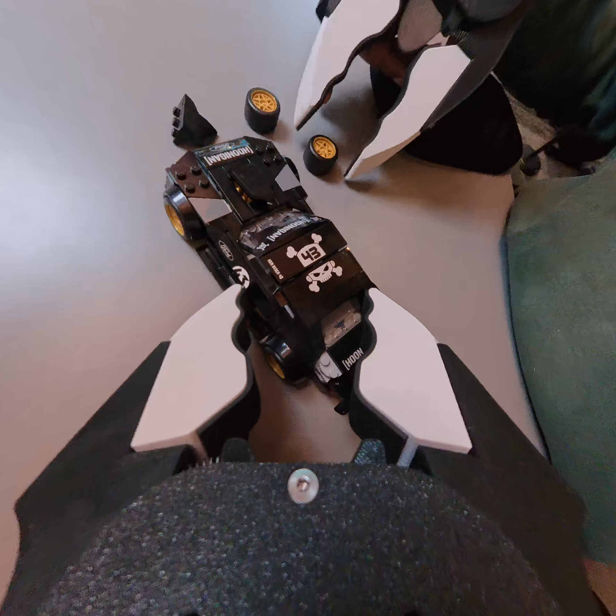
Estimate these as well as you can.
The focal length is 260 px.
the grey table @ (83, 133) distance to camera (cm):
15
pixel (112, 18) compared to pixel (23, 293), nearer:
pixel (23, 293)
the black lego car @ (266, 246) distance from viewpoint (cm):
12
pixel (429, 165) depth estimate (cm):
25
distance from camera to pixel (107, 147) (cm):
15
